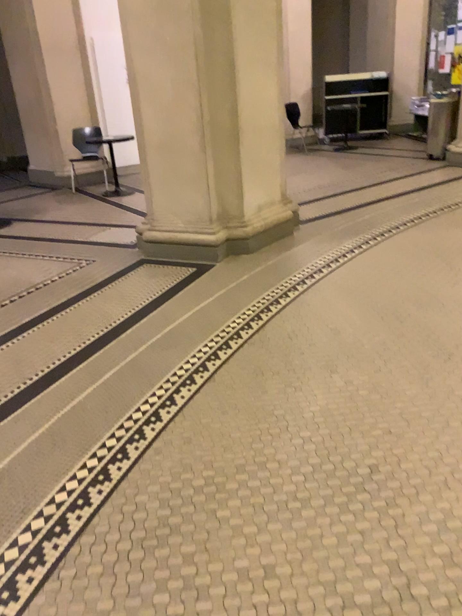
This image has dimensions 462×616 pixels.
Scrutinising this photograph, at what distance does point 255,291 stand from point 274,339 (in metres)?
0.66

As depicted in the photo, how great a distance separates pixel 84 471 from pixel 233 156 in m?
2.78

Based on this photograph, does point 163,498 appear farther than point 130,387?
No

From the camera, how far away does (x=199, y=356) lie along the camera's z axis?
264 centimetres

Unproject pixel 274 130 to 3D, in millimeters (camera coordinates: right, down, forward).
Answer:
(390, -1507, 4484)

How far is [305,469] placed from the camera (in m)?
1.84

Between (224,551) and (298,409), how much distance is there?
76cm

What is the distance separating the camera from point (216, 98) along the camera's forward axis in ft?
12.5

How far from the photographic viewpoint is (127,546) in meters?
1.59

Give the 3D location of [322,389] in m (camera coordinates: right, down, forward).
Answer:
(0.41, 0.40, 2.29)

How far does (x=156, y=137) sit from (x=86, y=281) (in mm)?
1214

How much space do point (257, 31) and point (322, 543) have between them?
3593 millimetres

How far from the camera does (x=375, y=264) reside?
3662 mm

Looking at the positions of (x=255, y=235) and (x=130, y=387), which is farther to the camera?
(x=255, y=235)

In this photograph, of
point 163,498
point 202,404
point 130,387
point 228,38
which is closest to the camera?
point 163,498

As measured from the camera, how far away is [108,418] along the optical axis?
220 centimetres

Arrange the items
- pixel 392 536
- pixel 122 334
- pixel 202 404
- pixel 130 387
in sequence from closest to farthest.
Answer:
pixel 392 536
pixel 202 404
pixel 130 387
pixel 122 334

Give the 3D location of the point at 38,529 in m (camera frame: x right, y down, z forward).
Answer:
(-0.63, 0.75, 1.67)

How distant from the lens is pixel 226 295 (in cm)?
331

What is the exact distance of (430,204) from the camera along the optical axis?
4.99 meters

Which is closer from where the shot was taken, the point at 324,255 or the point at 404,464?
the point at 404,464

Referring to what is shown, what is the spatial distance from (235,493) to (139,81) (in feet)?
10.4

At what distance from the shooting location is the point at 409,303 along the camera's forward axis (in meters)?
3.04
